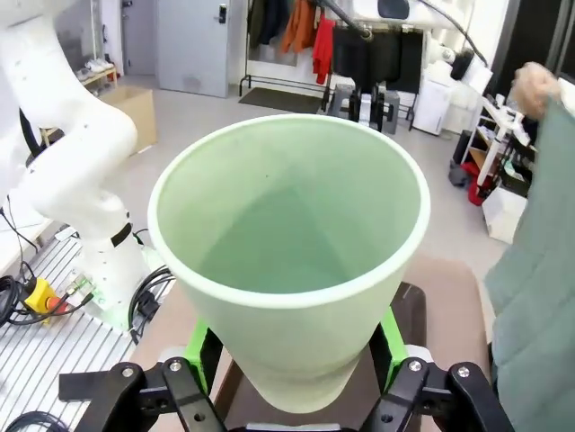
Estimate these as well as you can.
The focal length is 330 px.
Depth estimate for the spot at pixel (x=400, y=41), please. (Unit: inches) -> Depth: 9.2in.
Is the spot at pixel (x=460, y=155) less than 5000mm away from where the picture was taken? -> yes
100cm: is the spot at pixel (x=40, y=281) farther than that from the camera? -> no
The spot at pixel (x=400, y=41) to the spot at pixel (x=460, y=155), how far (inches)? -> Roughly 117.4in.
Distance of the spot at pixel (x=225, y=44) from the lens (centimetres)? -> Estimated at 315.0cm.
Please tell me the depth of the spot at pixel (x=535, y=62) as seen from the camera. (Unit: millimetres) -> Maybe 2680mm.
